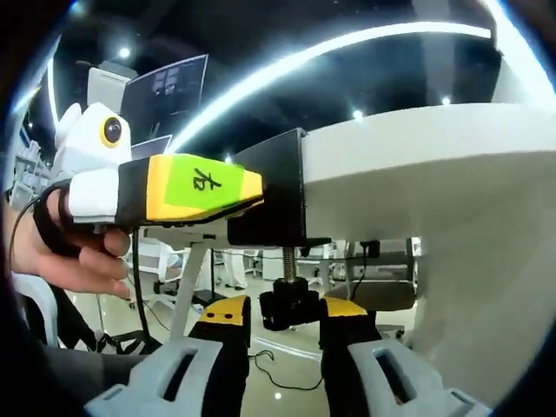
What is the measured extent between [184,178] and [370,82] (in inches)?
123.79

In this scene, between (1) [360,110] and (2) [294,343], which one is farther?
(1) [360,110]

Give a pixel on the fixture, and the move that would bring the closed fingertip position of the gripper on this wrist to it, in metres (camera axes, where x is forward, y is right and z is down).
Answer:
[271,197], offset (-0.043, -0.018, -0.061)

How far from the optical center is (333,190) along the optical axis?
0.085 meters

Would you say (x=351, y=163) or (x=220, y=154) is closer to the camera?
(x=351, y=163)

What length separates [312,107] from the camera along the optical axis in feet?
9.309

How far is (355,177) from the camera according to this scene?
7.0cm

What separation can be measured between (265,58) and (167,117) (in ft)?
6.701

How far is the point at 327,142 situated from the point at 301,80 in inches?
115.93

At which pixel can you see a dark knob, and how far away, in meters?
[287,308], 0.093 meters

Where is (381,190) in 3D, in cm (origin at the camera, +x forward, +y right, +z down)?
(7.8, 4.5, -0.9)

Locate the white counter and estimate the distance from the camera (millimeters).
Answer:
(417,174), 59 millimeters

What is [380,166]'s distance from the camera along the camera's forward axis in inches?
2.41

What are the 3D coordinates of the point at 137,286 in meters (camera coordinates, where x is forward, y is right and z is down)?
(0.609, -0.722, 0.372)

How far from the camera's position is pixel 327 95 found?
2.553 m

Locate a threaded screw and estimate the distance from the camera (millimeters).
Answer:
(288,265), 102 millimeters

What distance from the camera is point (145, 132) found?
70.2 cm

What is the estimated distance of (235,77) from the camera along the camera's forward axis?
86.02 inches

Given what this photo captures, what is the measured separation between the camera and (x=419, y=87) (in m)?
1.906

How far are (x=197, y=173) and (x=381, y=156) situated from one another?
0.071 metres

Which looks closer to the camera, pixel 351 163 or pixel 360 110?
pixel 351 163
